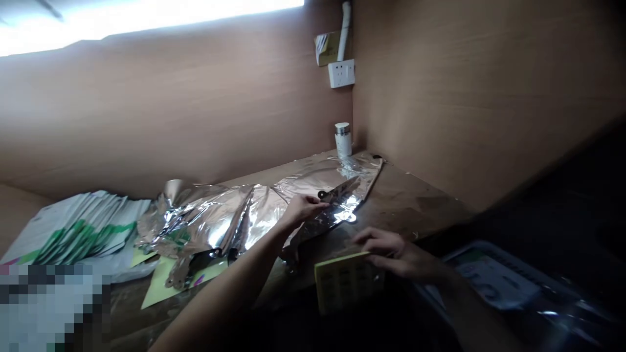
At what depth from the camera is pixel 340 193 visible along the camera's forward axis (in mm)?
470

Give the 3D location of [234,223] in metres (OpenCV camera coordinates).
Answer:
(-0.240, 0.189, 0.450)

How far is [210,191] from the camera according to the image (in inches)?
24.70

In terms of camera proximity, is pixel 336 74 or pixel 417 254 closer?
pixel 417 254

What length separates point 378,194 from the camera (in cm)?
48.8

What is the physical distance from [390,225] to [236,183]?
64.5 centimetres

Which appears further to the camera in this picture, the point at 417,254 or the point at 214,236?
the point at 214,236

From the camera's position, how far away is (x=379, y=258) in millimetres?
261

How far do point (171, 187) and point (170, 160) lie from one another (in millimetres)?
193

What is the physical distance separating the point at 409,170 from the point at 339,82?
1.572ft

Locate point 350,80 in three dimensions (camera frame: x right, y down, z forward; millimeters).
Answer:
(119, -444, 547)

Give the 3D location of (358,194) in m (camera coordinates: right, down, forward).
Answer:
(0.136, 0.086, 0.495)

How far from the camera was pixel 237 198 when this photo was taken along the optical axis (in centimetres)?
51.2

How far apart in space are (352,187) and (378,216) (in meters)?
0.153

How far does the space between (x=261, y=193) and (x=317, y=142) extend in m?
0.392

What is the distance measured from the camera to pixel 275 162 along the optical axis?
2.432 feet

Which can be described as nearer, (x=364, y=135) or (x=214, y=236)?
(x=214, y=236)

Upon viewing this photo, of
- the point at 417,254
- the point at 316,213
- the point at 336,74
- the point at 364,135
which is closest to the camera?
the point at 417,254

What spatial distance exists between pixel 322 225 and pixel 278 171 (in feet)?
1.251

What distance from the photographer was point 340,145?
64.8 centimetres

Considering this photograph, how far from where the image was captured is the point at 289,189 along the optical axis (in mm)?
559

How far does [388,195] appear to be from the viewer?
1.558ft

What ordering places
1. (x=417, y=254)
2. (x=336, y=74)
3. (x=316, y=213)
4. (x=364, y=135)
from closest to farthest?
(x=417, y=254), (x=316, y=213), (x=336, y=74), (x=364, y=135)
